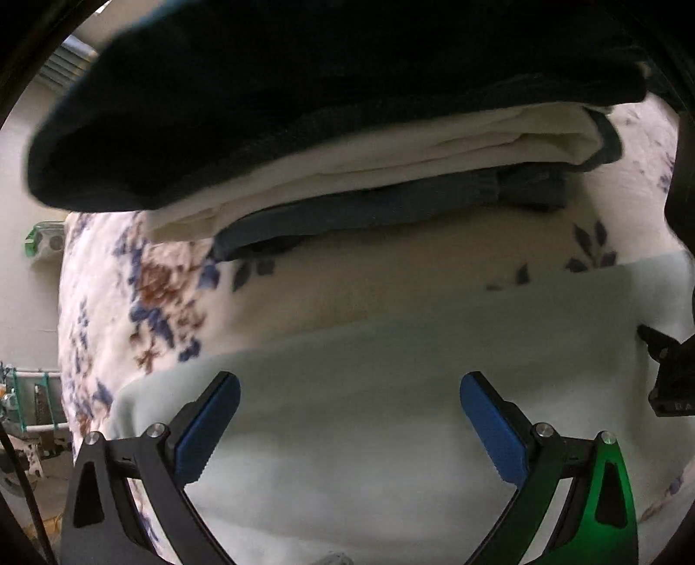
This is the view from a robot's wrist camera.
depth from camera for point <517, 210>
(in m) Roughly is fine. 0.15 m
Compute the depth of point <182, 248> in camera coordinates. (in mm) 176 mm
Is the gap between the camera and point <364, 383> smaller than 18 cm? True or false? true
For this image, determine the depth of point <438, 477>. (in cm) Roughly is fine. 11 cm
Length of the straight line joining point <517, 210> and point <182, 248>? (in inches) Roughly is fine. 10 in
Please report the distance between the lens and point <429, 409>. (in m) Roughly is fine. 0.13 m
